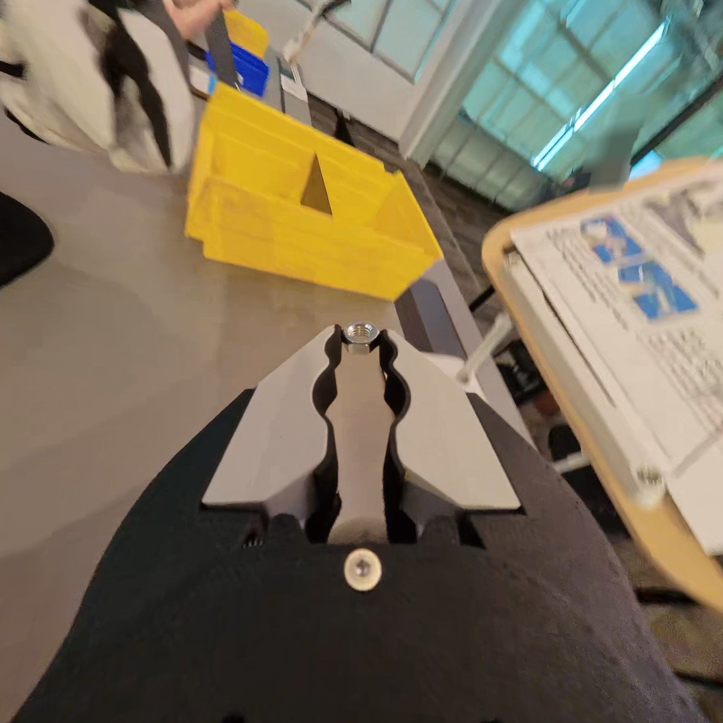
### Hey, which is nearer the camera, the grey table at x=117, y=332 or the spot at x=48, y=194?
grey table at x=117, y=332

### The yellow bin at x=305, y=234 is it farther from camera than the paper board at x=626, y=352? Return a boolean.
True

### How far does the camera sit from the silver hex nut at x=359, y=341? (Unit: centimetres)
13.8

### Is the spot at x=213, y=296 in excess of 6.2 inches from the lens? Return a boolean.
True

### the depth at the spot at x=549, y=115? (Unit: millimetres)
4816

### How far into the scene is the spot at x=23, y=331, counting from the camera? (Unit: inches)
8.8

